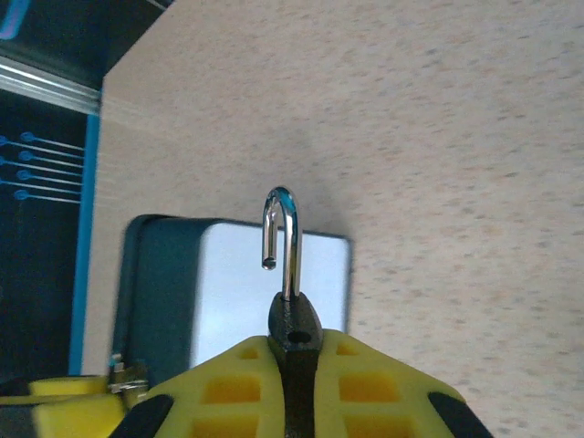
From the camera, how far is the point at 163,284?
17.7 cm.

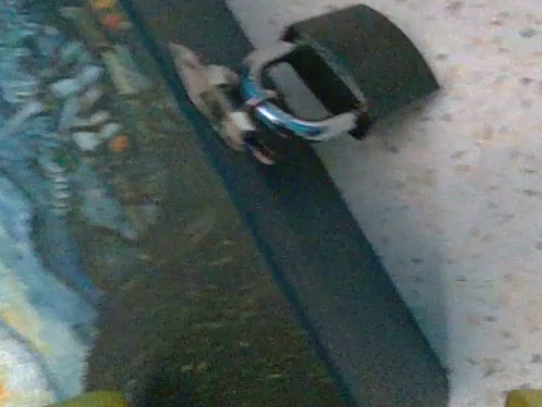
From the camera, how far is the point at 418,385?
11.8 cm.

